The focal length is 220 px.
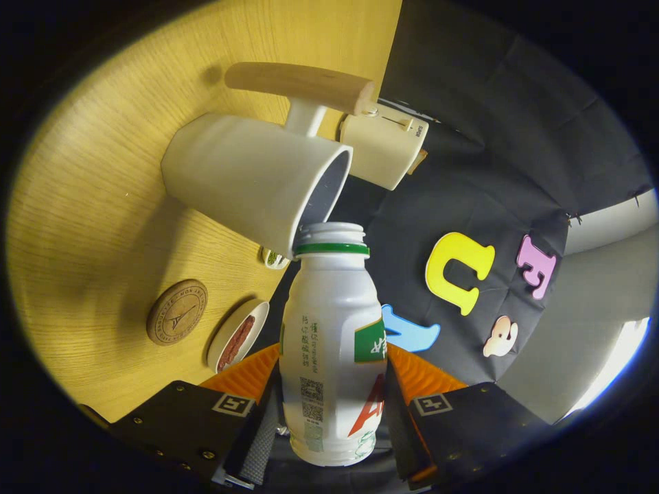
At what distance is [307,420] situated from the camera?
0.285ft

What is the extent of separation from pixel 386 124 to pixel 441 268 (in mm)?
618

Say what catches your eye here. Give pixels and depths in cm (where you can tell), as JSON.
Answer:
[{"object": "tabletop", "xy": [97, 206]}, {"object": "cup", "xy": [252, 182], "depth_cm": 9.6}]

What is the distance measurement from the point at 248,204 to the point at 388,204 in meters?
0.751

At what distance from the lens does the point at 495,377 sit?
692 millimetres

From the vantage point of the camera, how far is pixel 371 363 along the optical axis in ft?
0.302

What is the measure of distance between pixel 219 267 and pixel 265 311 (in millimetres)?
240

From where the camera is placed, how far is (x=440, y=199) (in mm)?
800

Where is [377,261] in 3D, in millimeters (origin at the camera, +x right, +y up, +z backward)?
(164, -55, -760)

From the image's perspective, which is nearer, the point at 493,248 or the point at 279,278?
the point at 279,278

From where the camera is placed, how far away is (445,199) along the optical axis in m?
0.801

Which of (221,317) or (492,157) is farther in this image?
(492,157)

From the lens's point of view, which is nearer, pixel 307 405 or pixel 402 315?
pixel 307 405

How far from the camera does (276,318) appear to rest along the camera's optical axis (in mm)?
729

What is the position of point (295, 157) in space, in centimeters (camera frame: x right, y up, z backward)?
(-1.5, 4.6, -9.3)

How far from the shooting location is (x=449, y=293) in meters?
0.749

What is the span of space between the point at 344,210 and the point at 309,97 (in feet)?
2.342

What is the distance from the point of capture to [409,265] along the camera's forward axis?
760 mm
